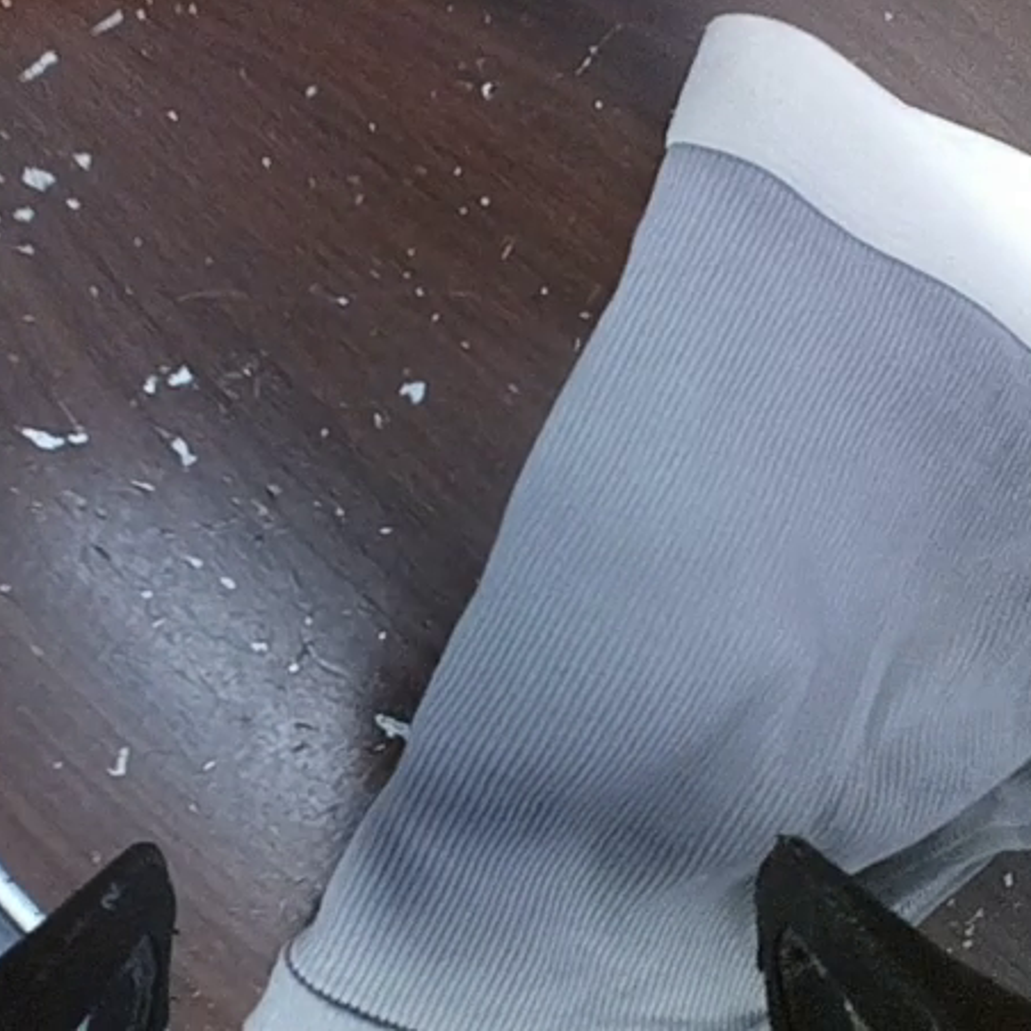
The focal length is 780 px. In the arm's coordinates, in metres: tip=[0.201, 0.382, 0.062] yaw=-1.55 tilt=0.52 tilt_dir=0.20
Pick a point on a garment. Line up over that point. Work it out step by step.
Garment: at (826, 585)
Where the gripper would land: (487, 811)
Gap right in the picture ≈ 0.064 m
Gap up in the picture ≈ 0.038 m
Picture right, in the arm's axes = (cos(yaw), sin(yaw)) = (cos(-1.55), sin(-1.55)) = (0.021, -1.000)
Picture up, in the arm's axes = (-sin(yaw), cos(yaw)) = (1.000, 0.021)
Move = gap right × picture right + gap up × picture up = 0.064 × (0.021, -1.000) + 0.038 × (1.000, 0.021) = (0.039, -0.063) m
Goal = tip + move = (0.201, 0.382) + (0.039, -0.063) = (0.240, 0.319) m
Distance to move = √(0.039² + (-0.063)²) = 0.074 m
Lined up already (within 0.02 m)? 0.074 ≥ 0.02, so no
